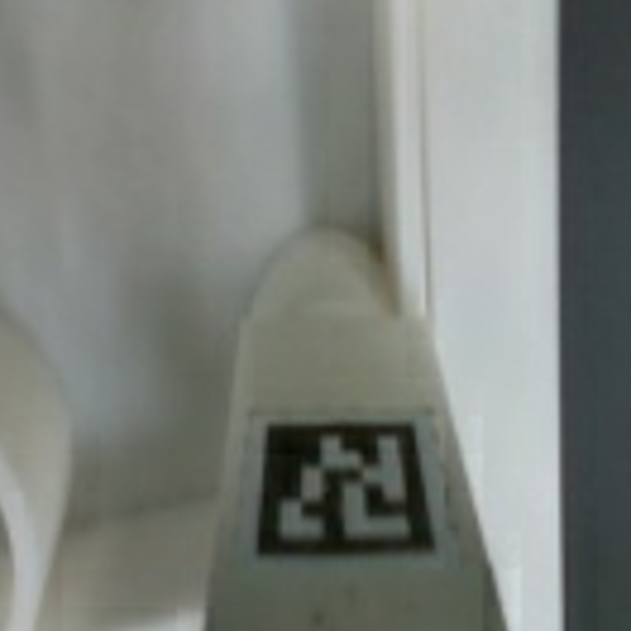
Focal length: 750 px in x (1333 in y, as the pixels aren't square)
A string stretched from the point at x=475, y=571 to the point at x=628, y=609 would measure 11 centimeters.
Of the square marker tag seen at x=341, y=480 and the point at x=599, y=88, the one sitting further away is the point at x=599, y=88.
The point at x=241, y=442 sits 9 centimeters from the camera.
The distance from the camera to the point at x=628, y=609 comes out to 17 centimeters.
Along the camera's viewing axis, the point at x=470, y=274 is 12 centimeters out.
